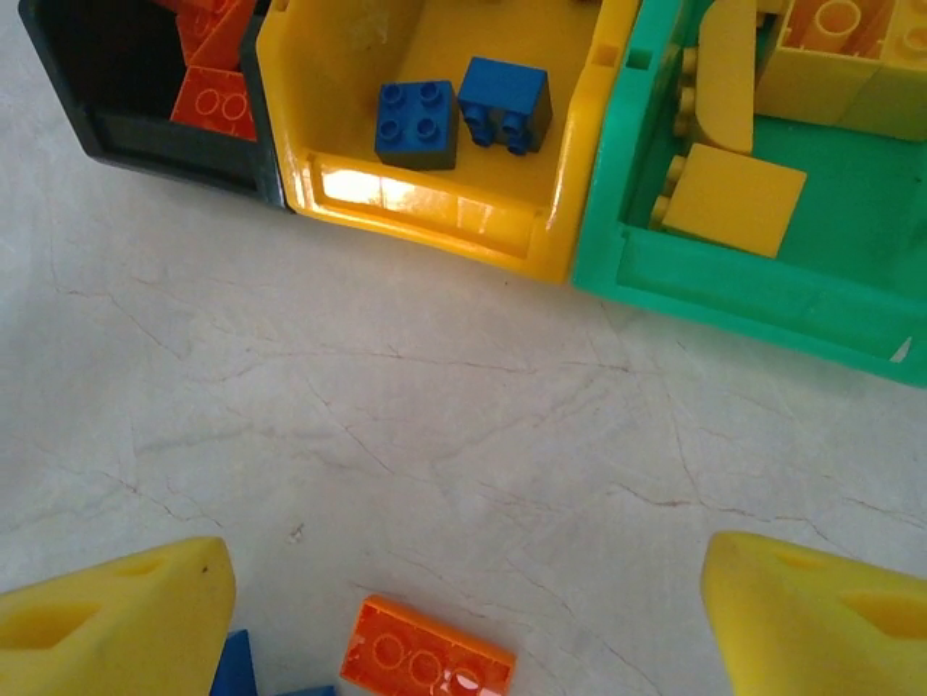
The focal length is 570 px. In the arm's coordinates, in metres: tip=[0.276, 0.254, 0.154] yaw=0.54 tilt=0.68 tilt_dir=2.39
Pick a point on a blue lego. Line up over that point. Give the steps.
Blue lego: pixel (503, 97)
Going straight down, the gripper lands at: (541, 503)
Error right in the picture ≈ -0.006 m
Error up in the picture ≈ 0.154 m
Picture right, in the arm's axes = (cos(yaw), sin(yaw)) = (cos(0.54), sin(0.54)) = (0.858, 0.514)
Picture up, in the arm's axes = (-sin(yaw), cos(yaw)) = (-0.514, 0.858)
Move = error right × picture right + error up × picture up = -0.006 × (0.858, 0.514) + 0.154 × (-0.514, 0.858) = (-0.084, 0.129) m
New position = tip + move = (0.276, 0.254) + (-0.084, 0.129) = (0.192, 0.383) m
Length of the move = √((-0.084)² + 0.129²) = 0.154 m
Lined up already (within 0.02 m)? 0.154 ≥ 0.02, so no
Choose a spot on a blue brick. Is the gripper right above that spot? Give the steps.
Blue brick: pixel (233, 666)
Going straight down, the gripper lands at: (541, 503)
Error right in the picture ≈ -0.131 m
Error up in the picture ≈ -0.067 m
Picture right, in the arm's axes = (cos(yaw), sin(yaw)) = (cos(0.54), sin(0.54)) = (0.858, 0.514)
Picture up, in the arm's axes = (-sin(yaw), cos(yaw)) = (-0.514, 0.858)
Move = error right × picture right + error up × picture up = -0.131 × (0.858, 0.514) + (-0.067) × (-0.514, 0.858) = (-0.078, -0.125) m
New position = tip + move = (0.276, 0.254) + (-0.078, -0.125) = (0.198, 0.129) m
Length of the move = √((-0.078)² + (-0.125)²) = 0.147 m
Lined up (within 0.02 m)? 0.147 ≥ 0.02, so no
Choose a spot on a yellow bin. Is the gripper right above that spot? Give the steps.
Yellow bin: pixel (507, 210)
Going straight down, the gripper lands at: (541, 503)
Error right in the picture ≈ -0.004 m
Error up in the picture ≈ 0.103 m
Picture right, in the arm's axes = (cos(yaw), sin(yaw)) = (cos(0.54), sin(0.54)) = (0.858, 0.514)
Picture up, in the arm's axes = (-sin(yaw), cos(yaw)) = (-0.514, 0.858)
Move = error right × picture right + error up × picture up = -0.004 × (0.858, 0.514) + 0.103 × (-0.514, 0.858) = (-0.056, 0.086) m
New position = tip + move = (0.276, 0.254) + (-0.056, 0.086) = (0.220, 0.340) m
Length of the move = √((-0.056)² + 0.086²) = 0.103 m
Lined up (within 0.02 m)? 0.103 ≥ 0.02, so no
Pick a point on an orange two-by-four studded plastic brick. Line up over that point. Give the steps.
Orange two-by-four studded plastic brick: pixel (403, 653)
Going straight down, the gripper lands at: (541, 503)
Error right in the picture ≈ -0.055 m
Error up in the picture ≈ -0.057 m
Picture right, in the arm's axes = (cos(yaw), sin(yaw)) = (cos(0.54), sin(0.54)) = (0.858, 0.514)
Picture up, in the arm's axes = (-sin(yaw), cos(yaw)) = (-0.514, 0.858)
Move = error right × picture right + error up × picture up = -0.055 × (0.858, 0.514) + (-0.057) × (-0.514, 0.858) = (-0.018, -0.077) m
New position = tip + move = (0.276, 0.254) + (-0.018, -0.077) = (0.258, 0.177) m
Length of the move = √((-0.018)² + (-0.077)²) = 0.079 m
Lined up already (within 0.02 m)? 0.079 ≥ 0.02, so no
